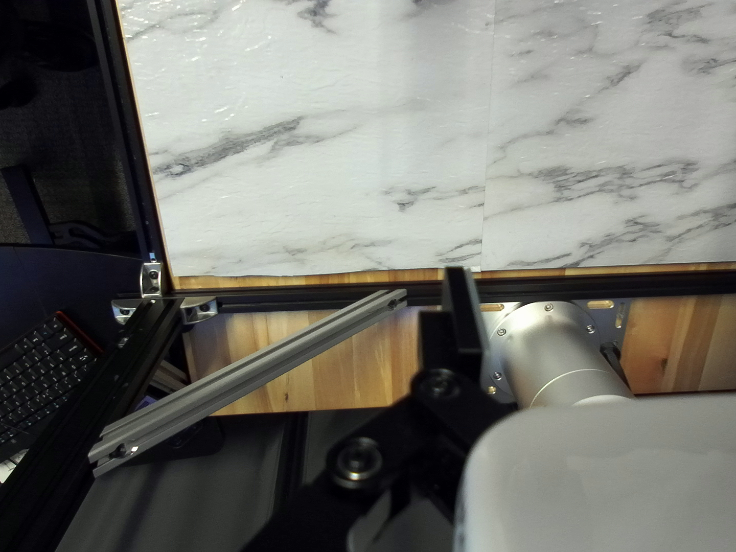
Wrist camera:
Does the camera see the point at [60, 276] at a greater distance than the point at [519, 297]? Return a boolean. true
Does the camera see the point at [351, 37] at a greater distance than the keyboard at pixel [10, 388]? Return a boolean. false
Does the camera see the point at [192, 144] at a greater distance than the point at [667, 432]? Return a boolean. true
Does the camera see the point at [685, 244] at a greater distance than the point at [231, 429]? Return a boolean. false
What's the 3D distance the point at [519, 297] to the keyboard at pixel [10, 388] (m)? Round it. Number only. 0.72
how far between the point at [231, 429] and the point at [192, 144]
Use m. Round it. Number only. 0.73
